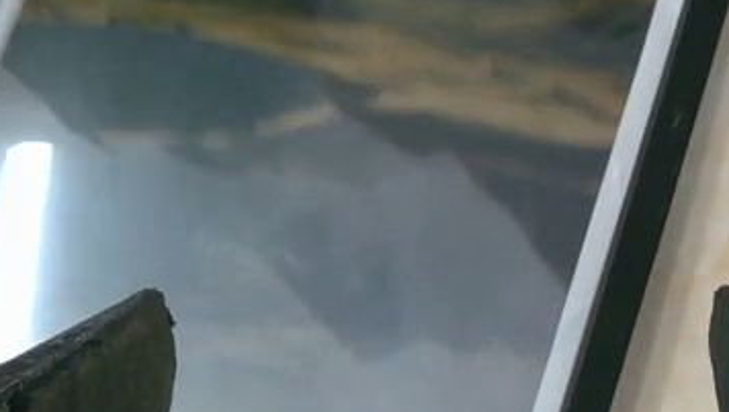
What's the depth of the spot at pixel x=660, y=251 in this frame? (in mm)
Roughly 422 mm.
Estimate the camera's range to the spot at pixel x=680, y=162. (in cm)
It's about 42.3 cm away.
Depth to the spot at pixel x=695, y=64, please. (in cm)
Roughly 42.7 cm from the viewpoint.
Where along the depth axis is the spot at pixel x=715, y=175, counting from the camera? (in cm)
Estimated at 41.4 cm.
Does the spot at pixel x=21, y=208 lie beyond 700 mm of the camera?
No
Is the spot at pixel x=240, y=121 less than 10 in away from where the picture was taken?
No
